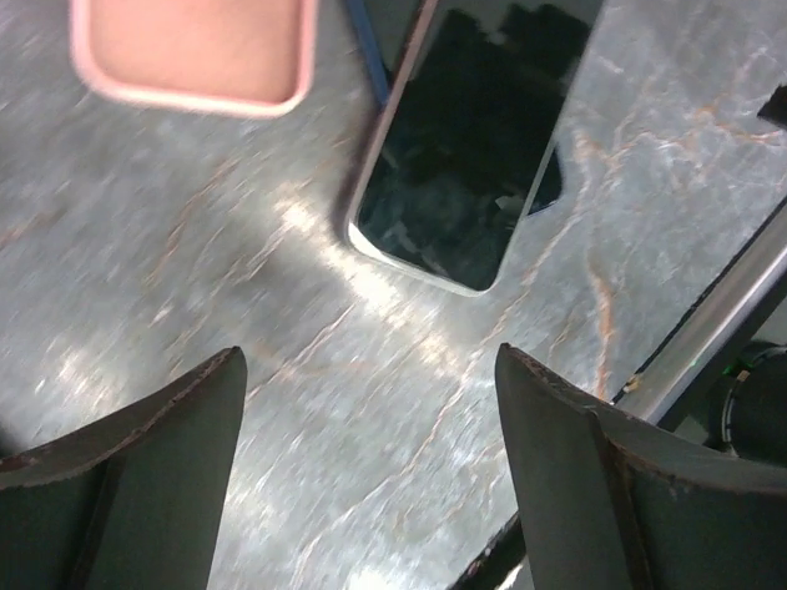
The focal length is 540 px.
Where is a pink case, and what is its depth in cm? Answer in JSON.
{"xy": [187, 50], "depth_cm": 18.7}
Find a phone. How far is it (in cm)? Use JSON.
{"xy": [455, 169], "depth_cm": 21.2}
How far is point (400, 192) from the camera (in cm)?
20.7
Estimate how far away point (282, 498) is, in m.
0.226
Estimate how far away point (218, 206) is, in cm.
20.1
